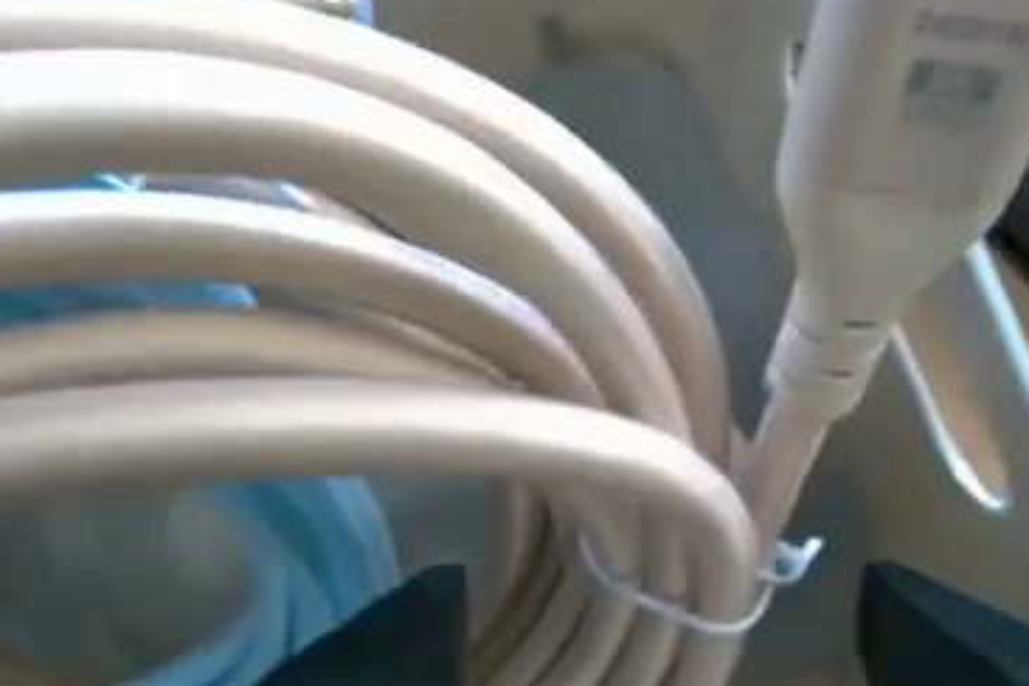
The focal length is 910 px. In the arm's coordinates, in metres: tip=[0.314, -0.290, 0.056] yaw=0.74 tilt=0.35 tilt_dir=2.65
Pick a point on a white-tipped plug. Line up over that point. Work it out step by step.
White-tipped plug: pixel (957, 15)
Going straight down, the gripper lands at: (679, 596)
Gap right in the image ≈ 0.022 m
Gap up in the image ≈ 0.054 m
Image right, in the arm's axes = (cos(yaw), sin(yaw)) = (cos(0.74), sin(0.74)) = (0.738, 0.674)
Image up, in the arm's axes = (-sin(yaw), cos(yaw)) = (-0.674, 0.738)
Move = gap right × image right + gap up × image up = 0.022 × (0.738, 0.674) + 0.054 × (-0.674, 0.738) = (-0.020, 0.055) m
New position = tip + move = (0.314, -0.290) + (-0.020, 0.055) = (0.294, -0.235) m
Distance to move = √((-0.020)² + 0.055²) = 0.059 m
Already lined up (within 0.02 m)? 0.059 ≥ 0.02, so no
